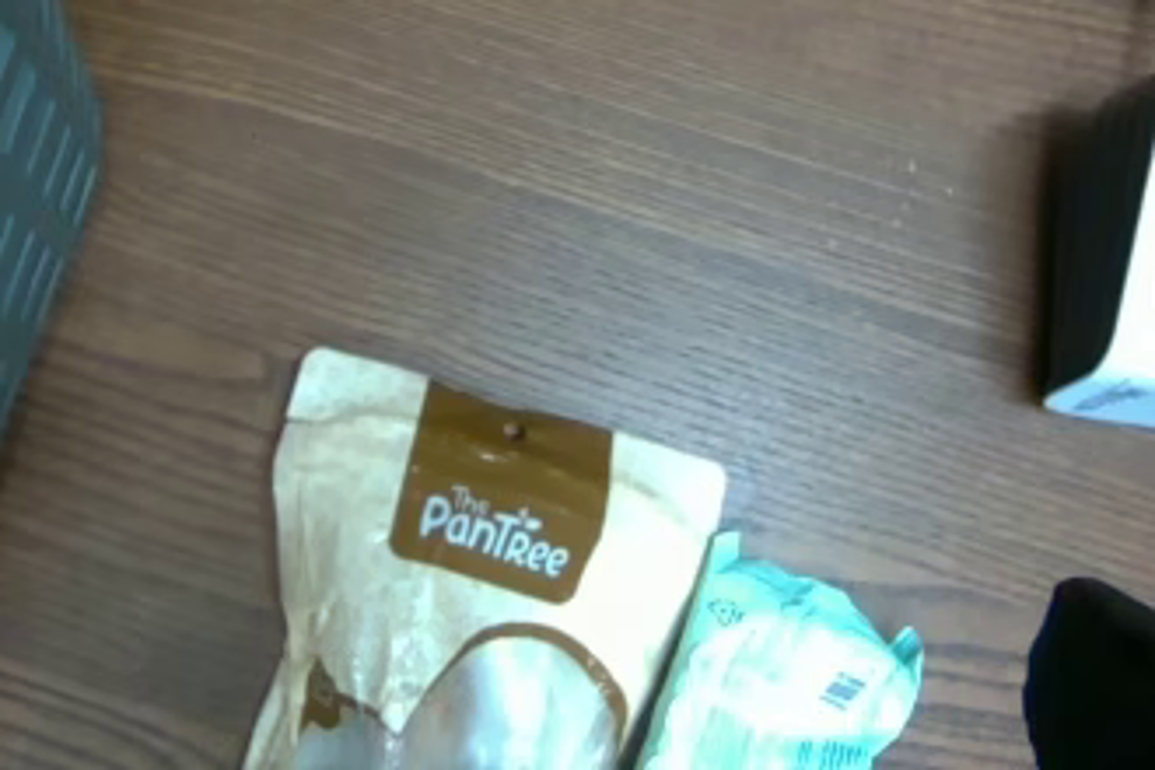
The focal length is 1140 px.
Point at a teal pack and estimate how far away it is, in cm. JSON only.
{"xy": [792, 691], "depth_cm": 37.3}
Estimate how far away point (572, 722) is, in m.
0.368
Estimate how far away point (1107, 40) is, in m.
0.454
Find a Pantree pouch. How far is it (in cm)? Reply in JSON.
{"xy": [495, 526], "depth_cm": 36.8}
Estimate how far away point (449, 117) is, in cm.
43.1
